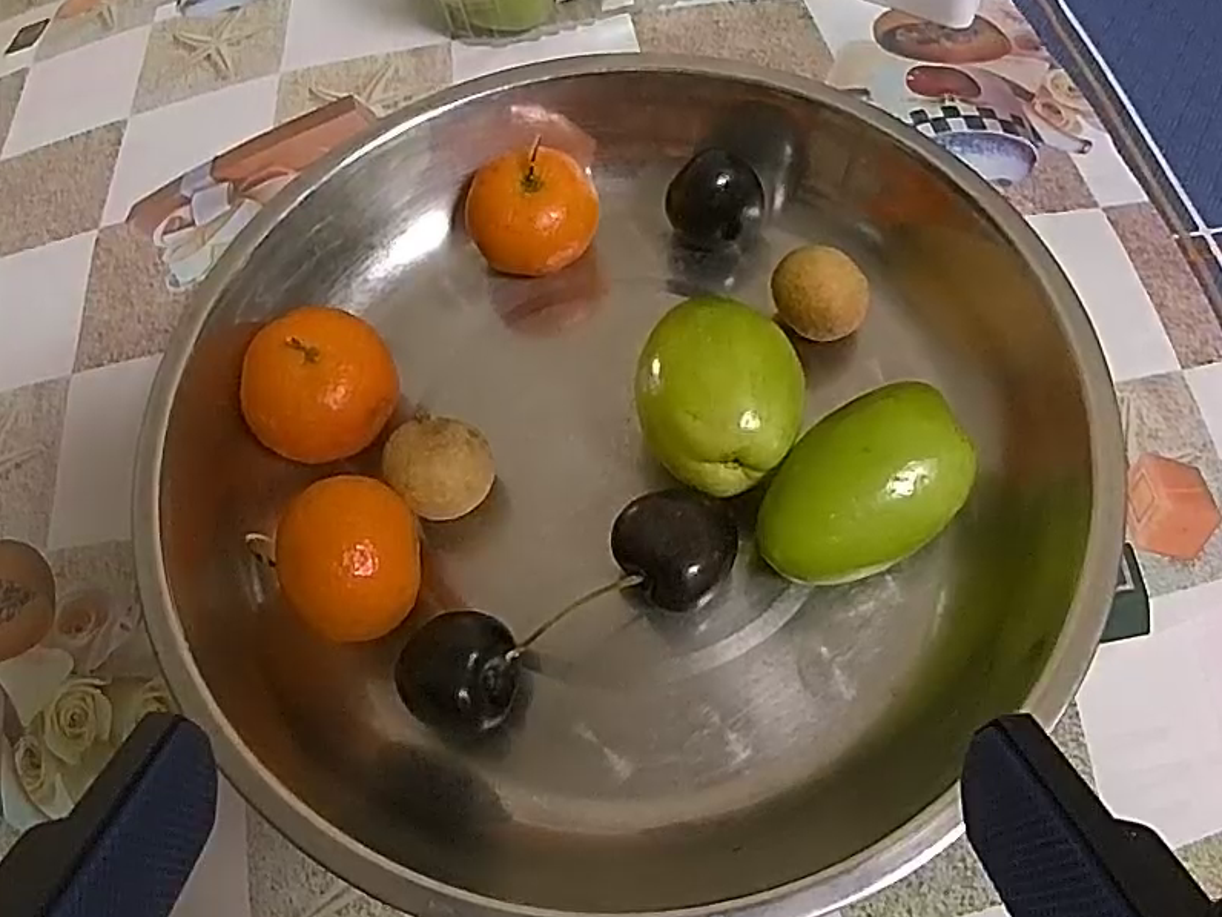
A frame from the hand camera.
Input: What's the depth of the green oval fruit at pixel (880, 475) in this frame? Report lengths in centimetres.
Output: The camera is 19.2 centimetres from the green oval fruit at pixel (880, 475).
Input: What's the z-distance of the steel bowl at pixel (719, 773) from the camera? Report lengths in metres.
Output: It's roughly 0.199 metres from the lens.
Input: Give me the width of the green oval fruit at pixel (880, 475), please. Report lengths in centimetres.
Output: About 3.5 centimetres across.
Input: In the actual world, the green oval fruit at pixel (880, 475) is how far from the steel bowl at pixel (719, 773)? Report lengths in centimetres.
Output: Approximately 7.4 centimetres.
